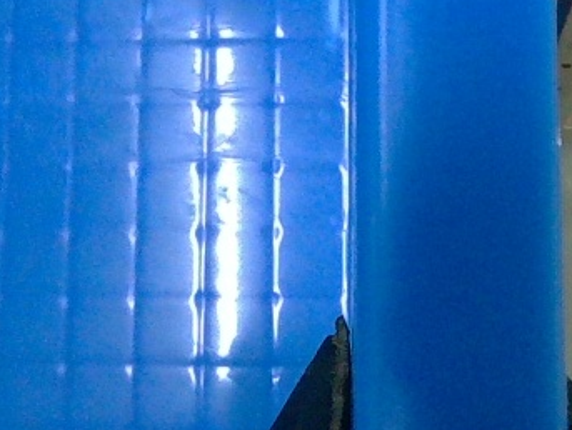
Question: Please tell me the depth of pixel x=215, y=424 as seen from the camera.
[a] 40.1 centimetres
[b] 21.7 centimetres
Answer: b

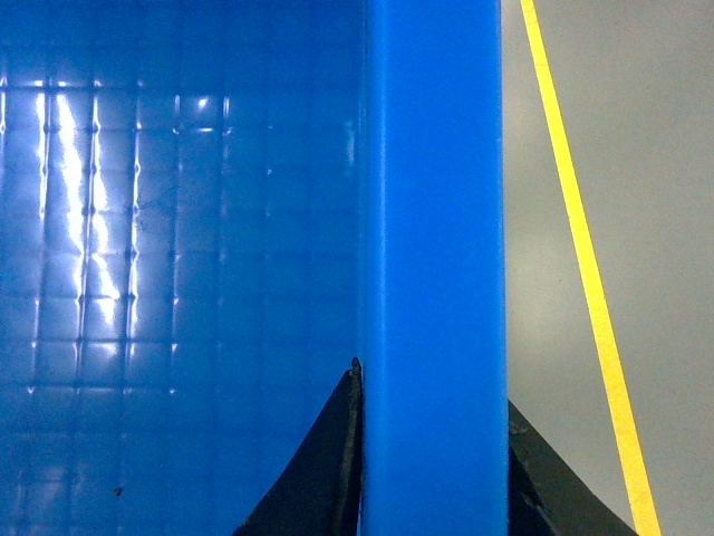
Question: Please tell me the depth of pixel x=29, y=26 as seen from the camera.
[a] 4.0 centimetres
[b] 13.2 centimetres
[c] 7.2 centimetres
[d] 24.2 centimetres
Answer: d

